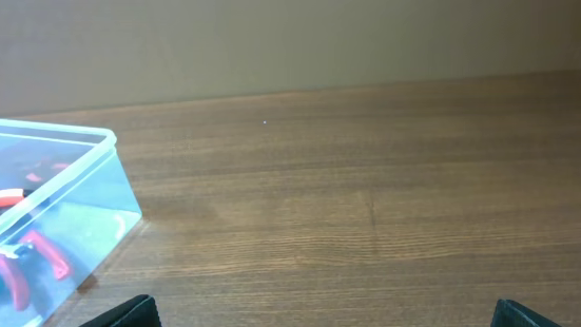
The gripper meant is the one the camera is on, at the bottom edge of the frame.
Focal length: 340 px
the container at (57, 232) offset from the gripper tips along pointing direction	0.16 m.
the container lateral offset from the gripper axis	0.22 m left.
